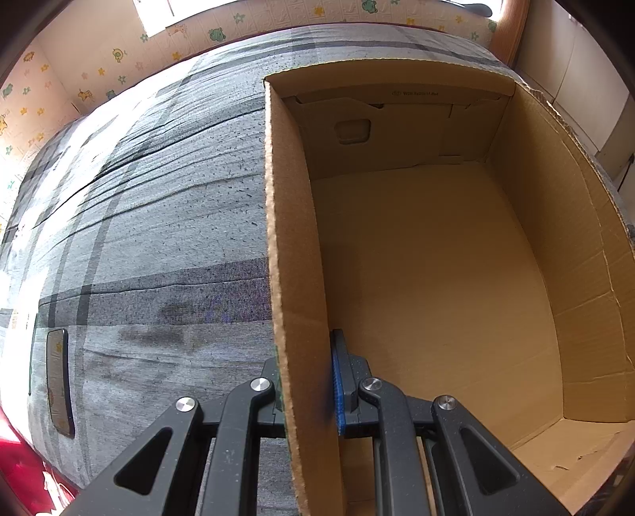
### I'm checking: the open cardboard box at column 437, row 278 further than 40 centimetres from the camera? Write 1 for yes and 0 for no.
0

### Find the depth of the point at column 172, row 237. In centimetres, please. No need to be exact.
The depth is 23 centimetres.

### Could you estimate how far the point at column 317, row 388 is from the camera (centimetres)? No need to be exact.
Roughly 8 centimetres.

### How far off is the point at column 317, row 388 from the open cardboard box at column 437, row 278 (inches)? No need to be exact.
About 5 inches, straight-line.

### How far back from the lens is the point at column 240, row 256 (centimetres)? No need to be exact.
Looks like 20 centimetres.

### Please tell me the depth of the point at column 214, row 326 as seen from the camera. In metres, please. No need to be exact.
Somewhere near 0.18 metres.

